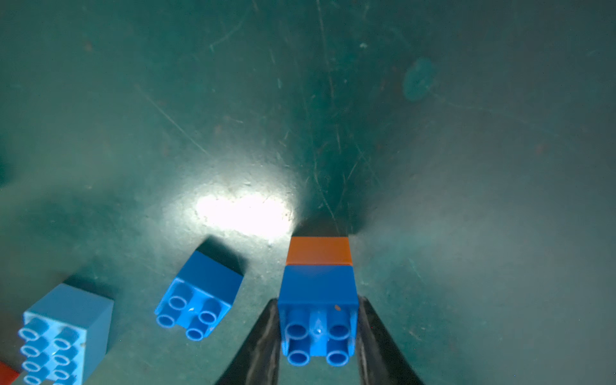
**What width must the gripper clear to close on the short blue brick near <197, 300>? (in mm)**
32

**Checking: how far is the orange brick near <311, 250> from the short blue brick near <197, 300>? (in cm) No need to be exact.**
7

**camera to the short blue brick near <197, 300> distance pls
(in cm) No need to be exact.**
11

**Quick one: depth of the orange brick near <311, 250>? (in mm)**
112

